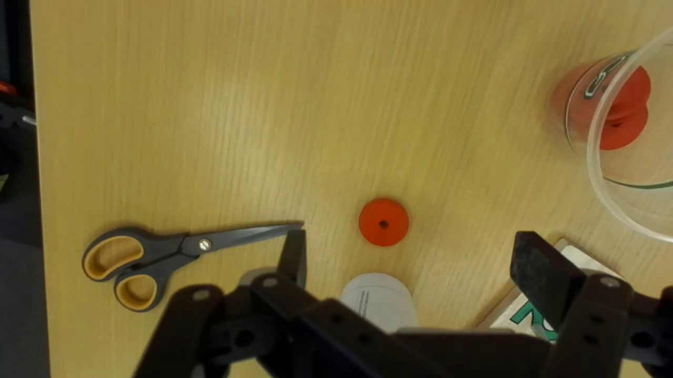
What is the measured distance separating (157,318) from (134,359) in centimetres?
6.0

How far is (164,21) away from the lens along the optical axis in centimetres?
26.9

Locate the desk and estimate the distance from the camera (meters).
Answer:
(210, 115), 0.287 meters

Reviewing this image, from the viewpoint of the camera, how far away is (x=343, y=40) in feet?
0.846

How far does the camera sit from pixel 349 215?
0.299 m

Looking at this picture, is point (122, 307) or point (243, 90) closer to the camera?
point (243, 90)

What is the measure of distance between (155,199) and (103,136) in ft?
0.204

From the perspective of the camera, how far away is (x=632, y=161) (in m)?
0.261

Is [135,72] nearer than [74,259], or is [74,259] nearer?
[135,72]

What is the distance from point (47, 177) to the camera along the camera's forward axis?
32.3 centimetres

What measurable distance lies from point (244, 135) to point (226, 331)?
20.1 cm

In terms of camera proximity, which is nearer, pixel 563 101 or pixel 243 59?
pixel 563 101

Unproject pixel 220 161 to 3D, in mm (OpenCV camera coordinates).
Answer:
(-91, -23, 297)

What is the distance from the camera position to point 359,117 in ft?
0.896

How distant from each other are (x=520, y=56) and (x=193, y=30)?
0.220 m

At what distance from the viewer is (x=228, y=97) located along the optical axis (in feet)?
0.920

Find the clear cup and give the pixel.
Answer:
(594, 149)

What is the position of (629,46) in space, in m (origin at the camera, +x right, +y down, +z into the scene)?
(0.181, -0.090, 0.239)

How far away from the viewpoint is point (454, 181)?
0.280 m
